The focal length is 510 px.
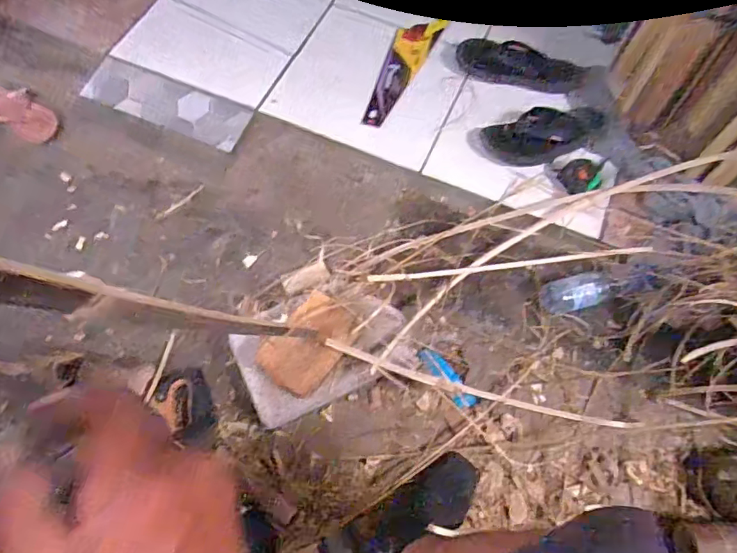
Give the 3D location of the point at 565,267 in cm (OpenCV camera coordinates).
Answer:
(41.5, -2.0, 108.6)

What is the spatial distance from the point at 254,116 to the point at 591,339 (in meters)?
0.89

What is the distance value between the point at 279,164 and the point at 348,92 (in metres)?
0.25

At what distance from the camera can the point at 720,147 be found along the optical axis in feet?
3.40

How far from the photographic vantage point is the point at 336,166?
117.5 cm

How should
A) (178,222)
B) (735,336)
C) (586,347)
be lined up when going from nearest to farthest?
(735,336)
(586,347)
(178,222)

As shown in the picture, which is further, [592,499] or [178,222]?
[178,222]

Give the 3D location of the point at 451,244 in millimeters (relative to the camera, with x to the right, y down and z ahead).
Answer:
(177, -69, 1098)

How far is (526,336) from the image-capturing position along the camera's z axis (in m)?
1.00

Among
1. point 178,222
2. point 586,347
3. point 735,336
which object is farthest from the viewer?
point 178,222

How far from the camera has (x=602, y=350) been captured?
1.00 metres

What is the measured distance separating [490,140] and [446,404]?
0.60m

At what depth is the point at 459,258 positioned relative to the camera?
3.525 feet

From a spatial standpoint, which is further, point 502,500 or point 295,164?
point 295,164

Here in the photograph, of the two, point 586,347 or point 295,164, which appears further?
point 295,164

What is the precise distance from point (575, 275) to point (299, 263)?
1.893 ft

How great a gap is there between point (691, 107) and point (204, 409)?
116.2 cm

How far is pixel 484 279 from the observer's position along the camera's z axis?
107.8cm

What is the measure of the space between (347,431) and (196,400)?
28.8 centimetres

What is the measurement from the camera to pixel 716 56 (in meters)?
1.03

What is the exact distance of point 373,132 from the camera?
119.0cm

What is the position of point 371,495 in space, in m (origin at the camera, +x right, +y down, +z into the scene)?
(0.005, 0.385, 0.907)

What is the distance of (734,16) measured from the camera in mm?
995
